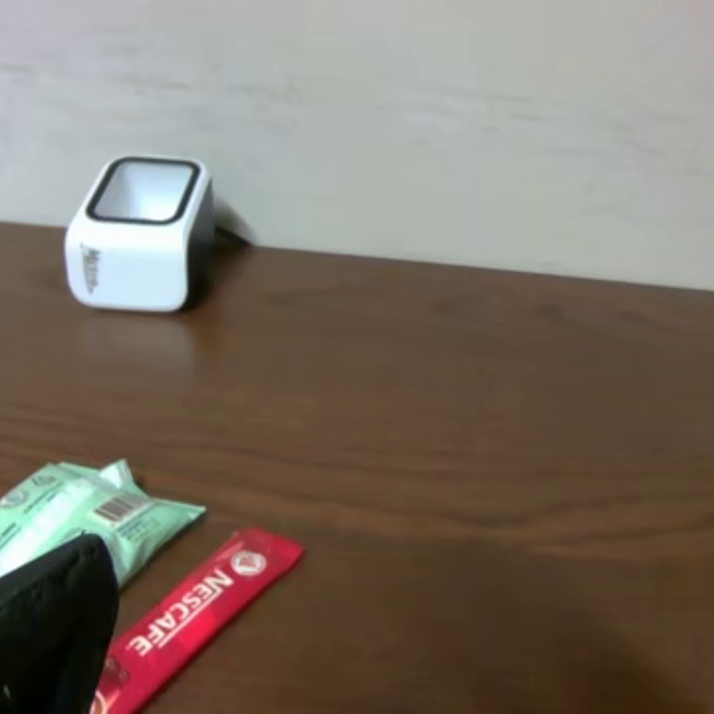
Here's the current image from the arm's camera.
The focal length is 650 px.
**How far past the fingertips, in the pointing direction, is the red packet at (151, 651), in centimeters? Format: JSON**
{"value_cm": 10.4}

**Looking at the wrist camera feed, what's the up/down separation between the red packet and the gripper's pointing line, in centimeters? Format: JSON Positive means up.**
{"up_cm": -13.5}

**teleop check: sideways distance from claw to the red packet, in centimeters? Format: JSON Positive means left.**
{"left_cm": 10.8}

